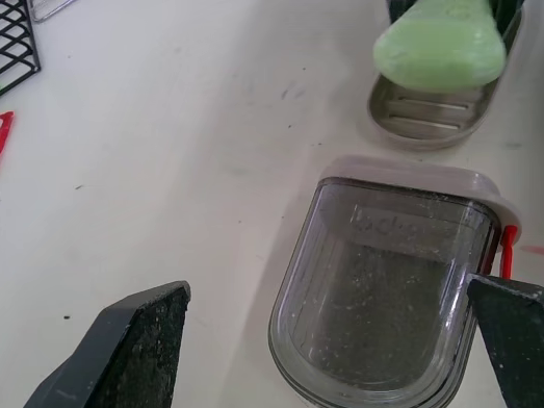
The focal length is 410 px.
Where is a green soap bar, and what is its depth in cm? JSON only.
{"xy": [445, 47], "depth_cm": 14.9}
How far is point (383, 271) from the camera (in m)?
0.130
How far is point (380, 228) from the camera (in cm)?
13.4
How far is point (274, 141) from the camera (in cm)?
22.4
